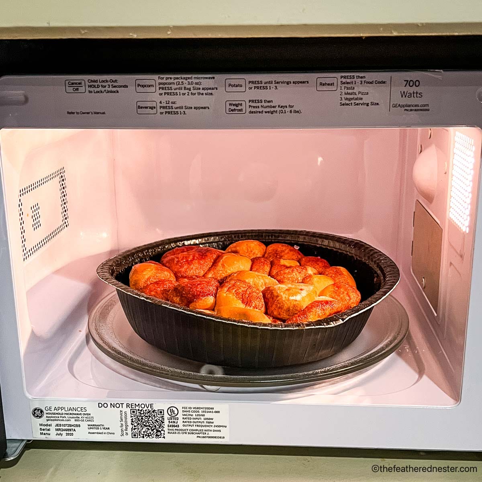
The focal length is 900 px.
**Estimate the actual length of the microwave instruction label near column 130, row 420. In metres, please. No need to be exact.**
That's around 0.13 m.

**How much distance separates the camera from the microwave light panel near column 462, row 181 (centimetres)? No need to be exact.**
It's 61 cm away.

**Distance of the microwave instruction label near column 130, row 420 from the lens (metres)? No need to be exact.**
I'd estimate 0.61 m.

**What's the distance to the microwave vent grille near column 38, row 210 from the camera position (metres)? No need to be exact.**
0.68 m or so.

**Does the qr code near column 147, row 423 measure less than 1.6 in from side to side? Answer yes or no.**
yes

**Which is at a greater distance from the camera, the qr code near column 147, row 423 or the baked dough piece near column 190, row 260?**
the baked dough piece

